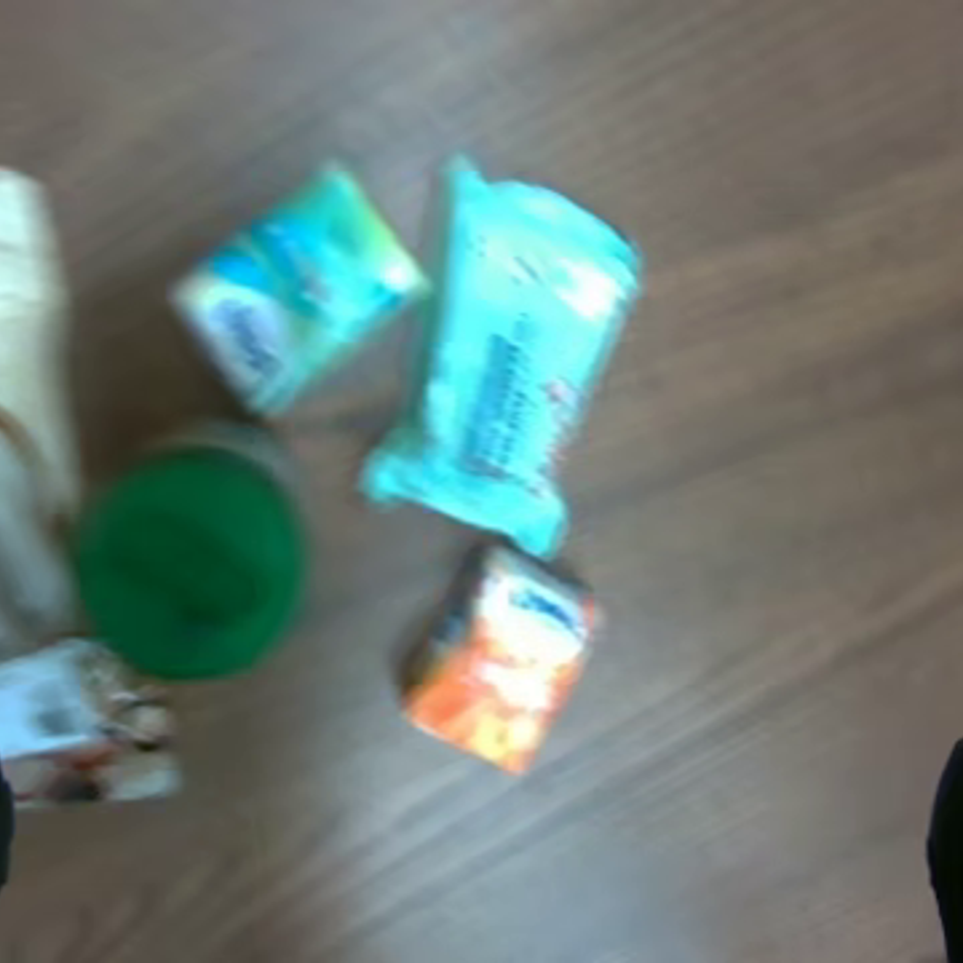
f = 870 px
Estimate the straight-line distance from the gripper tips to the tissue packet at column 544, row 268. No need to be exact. 9 in
